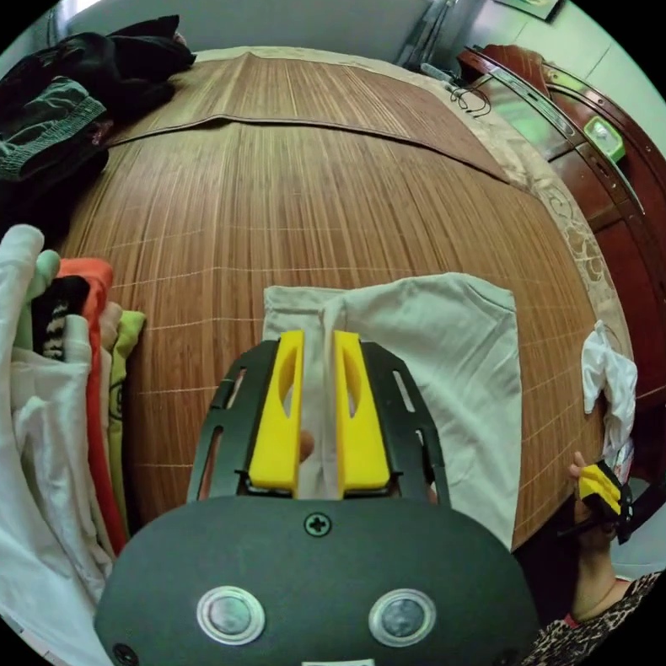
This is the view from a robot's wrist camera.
Would you say pixel <262, 260> sits under 40 cm away from the camera? Reply YES or NO.
Answer: YES
Tell me if pixel <466, 312> is nearer to the camera than 10 cm. Reply YES or NO.
Answer: NO
In the actual world, pixel <466, 312> is how far from pixel <206, 167>, in centimeters?
Answer: 43.6
Which is farther from the spot the photo was taken from, pixel <250, 298> or pixel <195, 428>?
Answer: pixel <250, 298>
Give the depth of pixel <492, 292> relative to the camera. (Unit: centimeters)
Answer: 28.9
I'd like the distance from the camera to pixel <206, 167>. (Unit: centimeters)
Answer: 28.5
How far off is pixel <173, 290> from whoever took this picture, in centimeters?
Answer: 22.8
